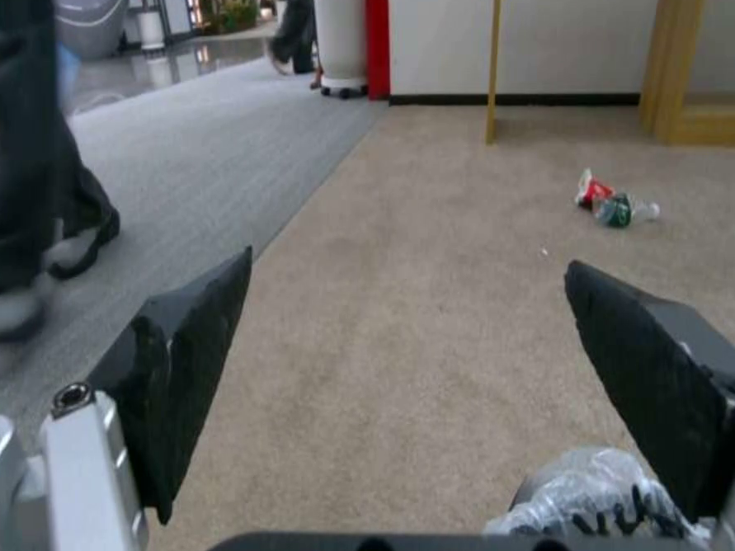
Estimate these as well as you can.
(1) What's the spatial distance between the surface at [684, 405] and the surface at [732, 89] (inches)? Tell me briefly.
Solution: About 95.8 inches, straight-line.
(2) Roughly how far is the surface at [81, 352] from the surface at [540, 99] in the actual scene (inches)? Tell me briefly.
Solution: I get 81.7 inches.
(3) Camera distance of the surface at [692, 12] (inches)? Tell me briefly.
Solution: Somewhere near 51.7 inches.
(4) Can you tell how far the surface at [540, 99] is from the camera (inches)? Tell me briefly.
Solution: The surface at [540, 99] sits about 79.7 inches away.
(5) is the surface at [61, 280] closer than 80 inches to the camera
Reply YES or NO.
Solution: YES.
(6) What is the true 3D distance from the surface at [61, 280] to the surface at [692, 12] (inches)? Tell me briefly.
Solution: The distance is about 79.4 inches.
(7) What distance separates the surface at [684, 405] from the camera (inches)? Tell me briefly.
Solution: About 3.2 inches from the camera.
